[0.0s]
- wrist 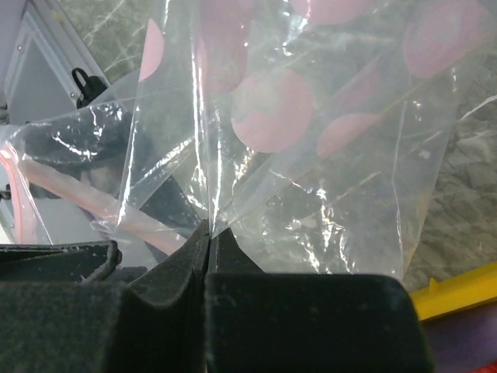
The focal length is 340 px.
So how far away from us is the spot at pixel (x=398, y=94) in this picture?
The camera is 11.4 inches from the spot at pixel (x=398, y=94).
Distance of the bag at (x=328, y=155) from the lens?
The bag at (x=328, y=155) sits about 13.1 inches away.
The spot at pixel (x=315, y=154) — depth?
Maybe 13.2 inches.
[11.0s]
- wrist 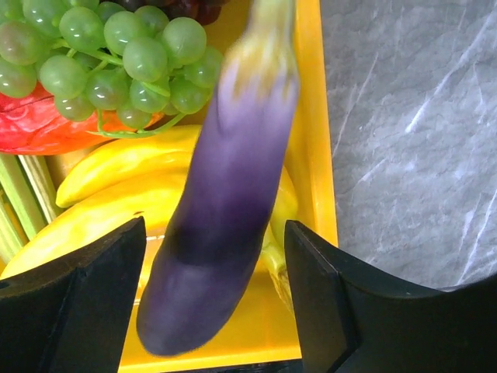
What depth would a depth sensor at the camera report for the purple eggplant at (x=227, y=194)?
Close to 4.9 inches.
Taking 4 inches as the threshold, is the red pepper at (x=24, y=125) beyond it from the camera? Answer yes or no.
Yes.
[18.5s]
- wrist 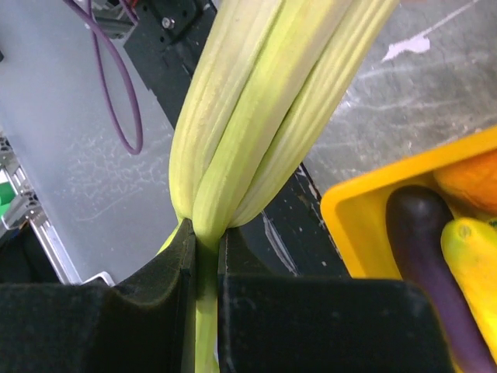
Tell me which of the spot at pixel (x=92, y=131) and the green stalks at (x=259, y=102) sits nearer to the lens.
The green stalks at (x=259, y=102) are closest.
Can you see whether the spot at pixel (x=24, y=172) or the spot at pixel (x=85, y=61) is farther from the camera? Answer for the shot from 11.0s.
The spot at pixel (x=24, y=172) is the farther one.
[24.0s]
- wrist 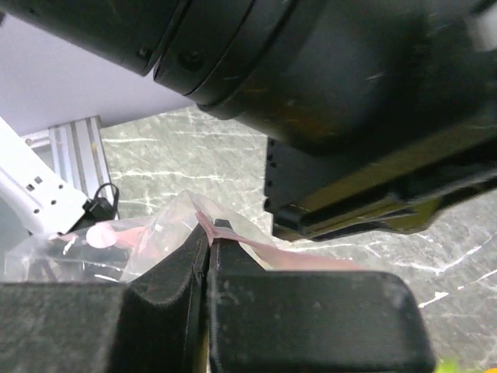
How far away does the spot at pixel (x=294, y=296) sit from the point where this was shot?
Roughly 1.3 inches from the viewpoint.
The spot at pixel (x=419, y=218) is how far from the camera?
I'd say 6.2 inches.
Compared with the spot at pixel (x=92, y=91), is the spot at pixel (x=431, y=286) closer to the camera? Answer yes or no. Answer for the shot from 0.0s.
Yes.
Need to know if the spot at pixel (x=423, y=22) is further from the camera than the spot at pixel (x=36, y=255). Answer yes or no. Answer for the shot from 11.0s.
Yes.
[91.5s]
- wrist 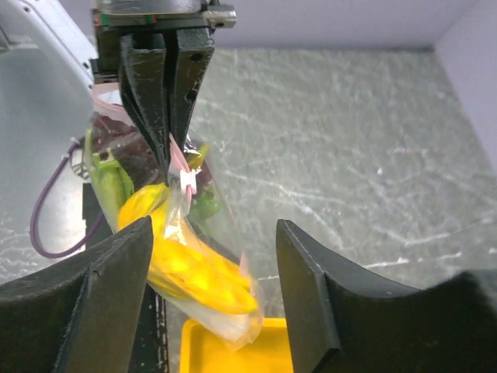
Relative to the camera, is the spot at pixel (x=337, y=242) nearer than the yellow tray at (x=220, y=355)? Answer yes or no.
No.
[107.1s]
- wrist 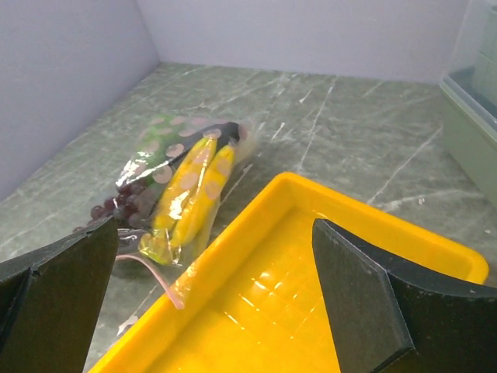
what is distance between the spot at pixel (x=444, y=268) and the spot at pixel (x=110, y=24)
It comes to 35.1 inches.
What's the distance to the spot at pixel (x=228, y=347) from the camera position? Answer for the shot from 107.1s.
The camera is 15.1 inches from the spot at pixel (x=228, y=347).
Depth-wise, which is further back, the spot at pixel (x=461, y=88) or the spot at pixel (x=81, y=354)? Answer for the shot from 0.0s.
It's the spot at pixel (x=461, y=88).
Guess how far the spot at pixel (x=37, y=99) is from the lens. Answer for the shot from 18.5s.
Somewhere near 20.8 inches.
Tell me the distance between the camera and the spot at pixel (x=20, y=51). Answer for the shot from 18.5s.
The spot at pixel (x=20, y=51) sits about 20.2 inches away.
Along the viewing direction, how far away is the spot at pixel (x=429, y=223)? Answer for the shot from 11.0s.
Maybe 10.5 inches.
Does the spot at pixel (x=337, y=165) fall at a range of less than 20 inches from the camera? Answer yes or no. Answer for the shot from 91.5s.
No.
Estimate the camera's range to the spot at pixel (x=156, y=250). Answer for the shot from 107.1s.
15.5 inches.
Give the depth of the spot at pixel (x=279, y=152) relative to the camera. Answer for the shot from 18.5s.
Maybe 4.7 inches.
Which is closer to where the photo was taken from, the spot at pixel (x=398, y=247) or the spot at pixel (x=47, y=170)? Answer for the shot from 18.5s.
The spot at pixel (x=398, y=247), I think.
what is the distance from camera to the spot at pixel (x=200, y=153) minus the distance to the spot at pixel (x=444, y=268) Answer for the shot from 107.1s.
My estimate is 4.0 inches.
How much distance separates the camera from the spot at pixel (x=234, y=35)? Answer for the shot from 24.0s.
Looks like 2.8 inches.
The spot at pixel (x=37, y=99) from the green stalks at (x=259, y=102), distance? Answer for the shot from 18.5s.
Roughly 22.0 inches.
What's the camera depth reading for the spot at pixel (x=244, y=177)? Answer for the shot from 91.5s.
Roughly 24.6 inches from the viewpoint.
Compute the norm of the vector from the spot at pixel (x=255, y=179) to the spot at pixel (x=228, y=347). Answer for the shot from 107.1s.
That's roughly 10.2 inches.
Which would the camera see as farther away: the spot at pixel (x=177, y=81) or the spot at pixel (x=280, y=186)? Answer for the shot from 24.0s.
The spot at pixel (x=280, y=186) is further away.
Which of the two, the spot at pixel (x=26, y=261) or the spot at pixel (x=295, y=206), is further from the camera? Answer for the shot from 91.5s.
The more distant is the spot at pixel (x=295, y=206).
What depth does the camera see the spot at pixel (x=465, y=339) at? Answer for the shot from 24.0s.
Approximately 19.1 inches.
